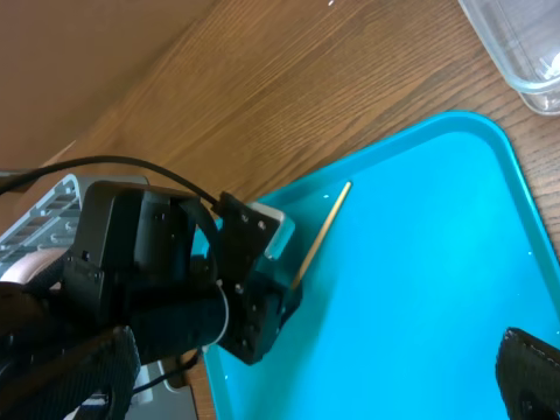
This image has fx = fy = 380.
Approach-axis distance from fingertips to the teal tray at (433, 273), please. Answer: 0.21 meters
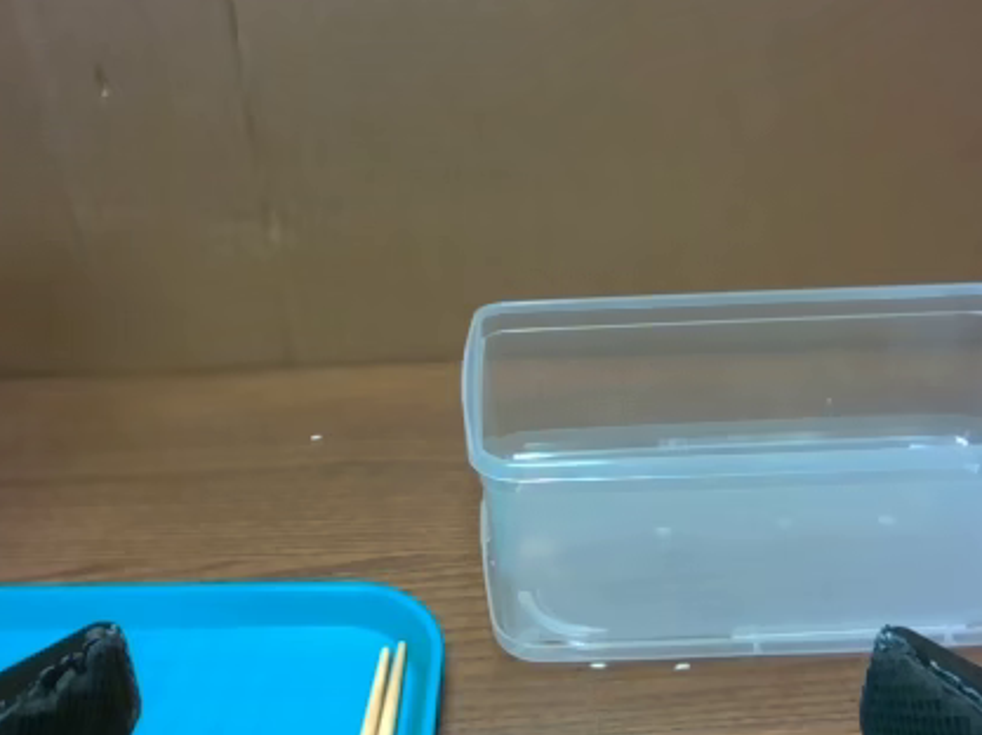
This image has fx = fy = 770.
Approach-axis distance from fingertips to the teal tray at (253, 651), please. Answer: 0.19 meters
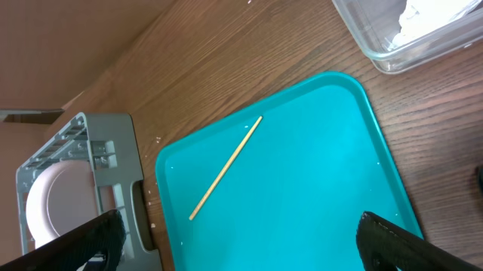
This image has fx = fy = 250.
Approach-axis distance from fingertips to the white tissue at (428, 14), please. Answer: 0.20 meters
